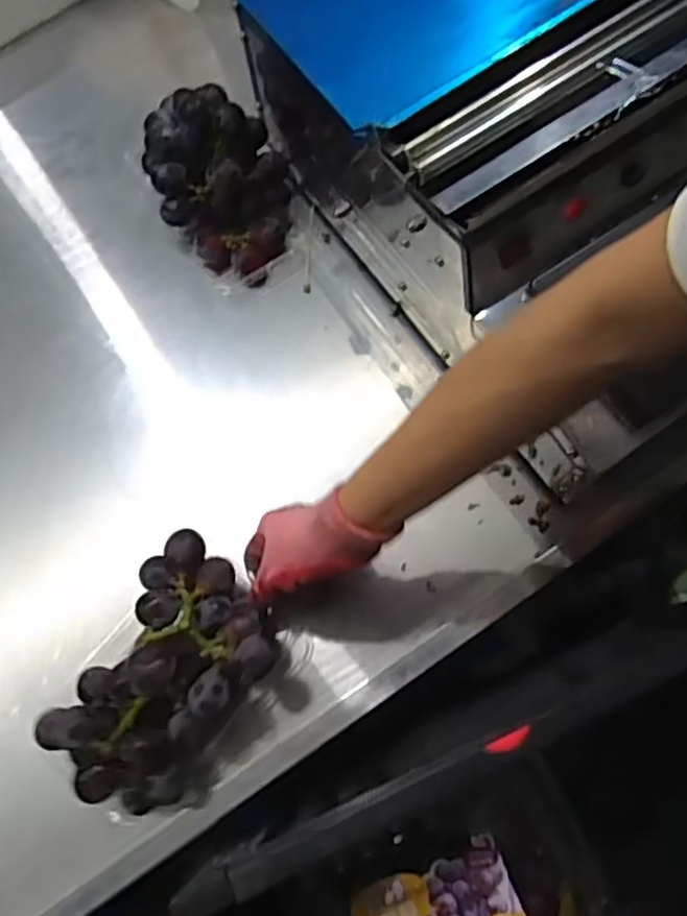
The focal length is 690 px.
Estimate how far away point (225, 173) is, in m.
0.55
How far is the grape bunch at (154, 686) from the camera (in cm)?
48.2
